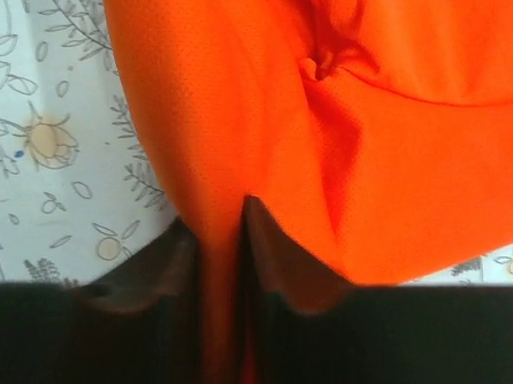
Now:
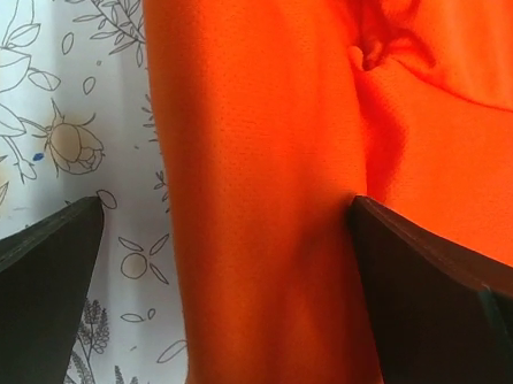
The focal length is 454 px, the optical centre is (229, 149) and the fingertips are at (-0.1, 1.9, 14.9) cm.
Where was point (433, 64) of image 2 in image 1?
[377, 71]
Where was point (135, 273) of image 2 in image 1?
[109, 255]
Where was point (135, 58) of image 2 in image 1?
[103, 63]
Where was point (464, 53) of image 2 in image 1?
[410, 56]
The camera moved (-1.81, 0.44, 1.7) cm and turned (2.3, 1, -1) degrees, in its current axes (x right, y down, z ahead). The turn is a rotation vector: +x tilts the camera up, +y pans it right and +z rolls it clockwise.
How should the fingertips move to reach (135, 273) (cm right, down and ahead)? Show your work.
Same point in image 1: (109, 255)
Lens distortion: small
Without the rotation = (109, 255) rotated by (-2.3, -1, 1) degrees = (97, 273)
Shift in x = 97 − 135 = -38 px
Pixels from centre = 97 − 229 = -132 px
Depth = (focal length × move right − pixels from centre × move ahead) ÷ shift = (454 × (-1.81) − (-132) × 1.7) ÷ (-38) = (-821.74 − (-224.4)) ÷ (-38) = -597.34 ÷ (-38) = 15.7 cm
Right of the camera = (x − centre x) × depth ÷ focal length = (135 − 229) × 15.7 ÷ 454 = -3.3 cm
Down from the camera = (y − centre y) × depth ÷ focal length = (273 − 149) × 15.7 ÷ 454 = 4.3 cm
Offset = (right, down, depth) − fingertips = (-3.3, 4.3, 15.7) − (-0.1, 1.9, 14.9) = (-3.2, 2.4, 0.8) cm
Between the fingers? no
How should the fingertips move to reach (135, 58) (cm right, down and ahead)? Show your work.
Same point in image 1: (103, 63)
Lens distortion: small
Without the rotation = (103, 63) rotated by (-2.3, -1, 1) degrees = (97, 79)
Shift in x = 97 − 135 = -38 px
Pixels from centre = 97 − 229 = -132 px
Depth = (focal length × move right − pixels from centre × move ahead) ÷ shift = (454 × (-1.81) − (-132) × 1.7) ÷ (-38) = (-821.74 − (-224.4)) ÷ (-38) = -597.34 ÷ (-38) = 15.7 cm
Right of the camera = (x − centre x) × depth ÷ focal length = (135 − 229) × 15.7 ÷ 454 = -3.3 cm
Down from the camera = (y − centre y) × depth ÷ focal length = (58 − 149) × 15.7 ÷ 454 = -3.1 cm
Offset = (right, down, depth) − fingertips = (-3.3, -3.1, 15.7) − (-0.1, 1.9, 14.9) = (-3.2, -5.0, 0.8) cm
Between the fingers? no
